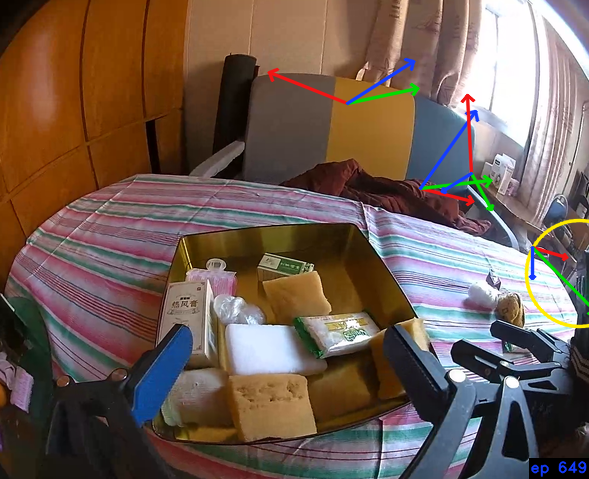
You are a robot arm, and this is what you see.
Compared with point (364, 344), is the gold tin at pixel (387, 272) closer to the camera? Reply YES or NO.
NO

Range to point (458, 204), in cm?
61.7

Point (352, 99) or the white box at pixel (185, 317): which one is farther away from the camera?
point (352, 99)

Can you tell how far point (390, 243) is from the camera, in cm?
43.4

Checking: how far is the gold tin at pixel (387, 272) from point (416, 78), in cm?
116.2

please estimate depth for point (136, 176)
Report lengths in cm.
61.1

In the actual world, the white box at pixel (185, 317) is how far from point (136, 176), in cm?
64.0

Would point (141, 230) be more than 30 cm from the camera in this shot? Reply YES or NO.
YES

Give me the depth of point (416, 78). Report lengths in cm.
85.8

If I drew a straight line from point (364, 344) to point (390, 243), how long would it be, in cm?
26.3

